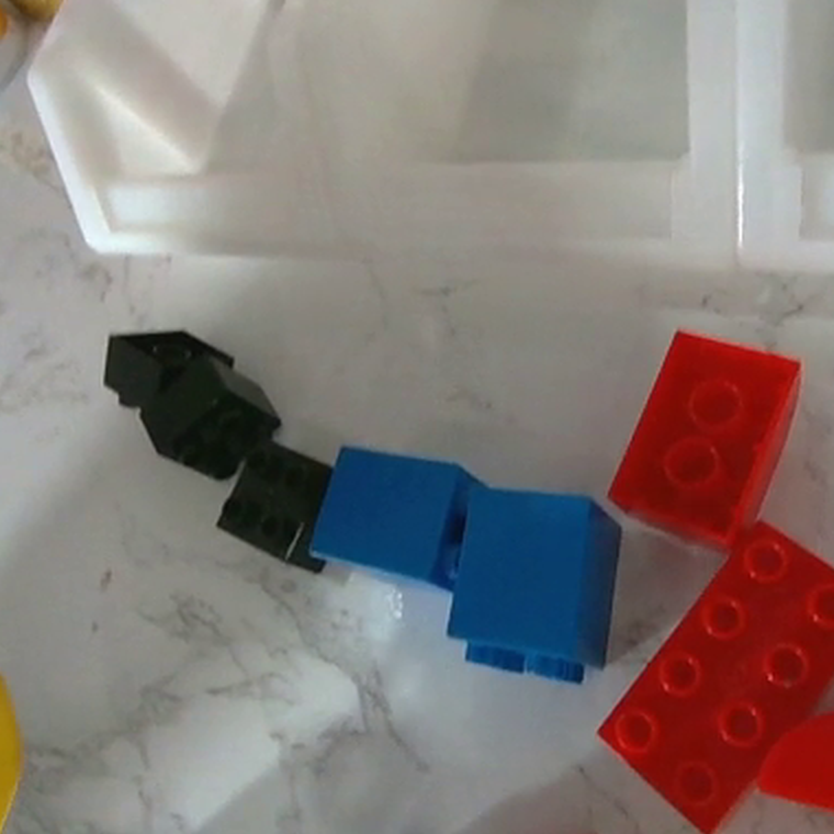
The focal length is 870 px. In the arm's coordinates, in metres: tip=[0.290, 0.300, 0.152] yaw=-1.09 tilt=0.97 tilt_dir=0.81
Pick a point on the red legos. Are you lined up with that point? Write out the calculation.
Red legos: pixel (742, 674)
Going straight down, the gripper lands at: (672, 770)
Gap right in the image ≈ 0.018 m
Gap up in the image ≈ 0.019 m
Image right, in the arm's axes = (cos(yaw), sin(yaw)) = (cos(-1.09), sin(-1.09)) = (0.462, -0.887)
Image up, in the arm's axes = (-sin(yaw), cos(yaw)) = (0.887, 0.462)
Move = gap right · image right + gap up · image up = 0.018 · (0.462, -0.887) + 0.019 · (0.887, 0.462) = (0.025, -0.007) m
Goal = tip + move = (0.290, 0.300) + (0.025, -0.007) = (0.315, 0.293) m
Distance to move = √(0.025² + (-0.007)²) = 0.026 m
Lined up (within 0.02 m)? 0.026 ≥ 0.02, so no
